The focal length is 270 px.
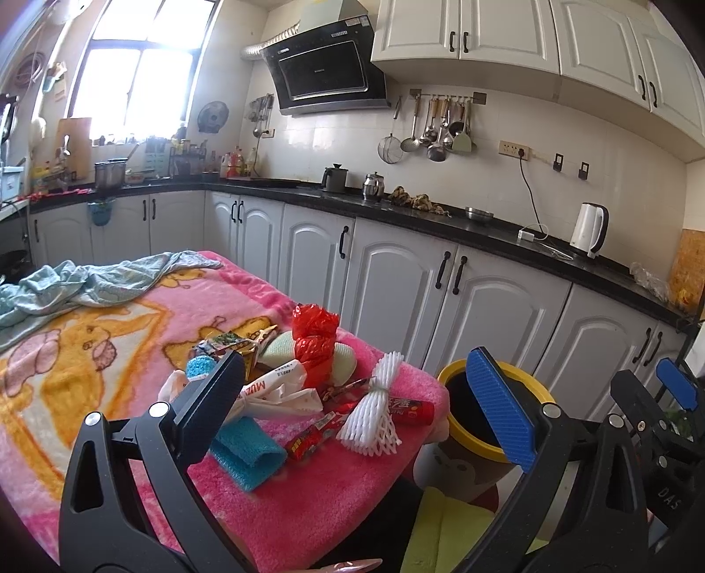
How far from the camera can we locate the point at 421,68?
3.338ft

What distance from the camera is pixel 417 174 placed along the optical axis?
4.514 feet

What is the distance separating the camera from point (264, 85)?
6.175ft

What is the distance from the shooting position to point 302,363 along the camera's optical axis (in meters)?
0.31

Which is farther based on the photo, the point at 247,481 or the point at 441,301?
the point at 441,301

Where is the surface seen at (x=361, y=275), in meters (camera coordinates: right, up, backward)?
(0.033, 0.018, -1.046)

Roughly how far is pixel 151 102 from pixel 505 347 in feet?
8.81

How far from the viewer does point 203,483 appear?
173 millimetres

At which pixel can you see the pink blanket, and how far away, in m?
(309, 507), 0.181 m

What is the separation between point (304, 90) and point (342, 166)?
2.102 feet

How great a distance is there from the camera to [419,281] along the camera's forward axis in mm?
915

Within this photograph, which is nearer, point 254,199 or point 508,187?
point 508,187

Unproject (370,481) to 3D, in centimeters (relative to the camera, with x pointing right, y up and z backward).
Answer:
(1.8, -20.3, -21.9)

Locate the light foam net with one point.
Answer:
[375, 410]

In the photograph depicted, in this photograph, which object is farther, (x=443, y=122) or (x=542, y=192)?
(x=443, y=122)

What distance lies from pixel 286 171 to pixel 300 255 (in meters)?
1.03

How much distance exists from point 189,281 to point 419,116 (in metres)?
1.39

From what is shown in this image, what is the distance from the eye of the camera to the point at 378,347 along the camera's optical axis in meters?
1.08

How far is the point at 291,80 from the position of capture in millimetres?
1479
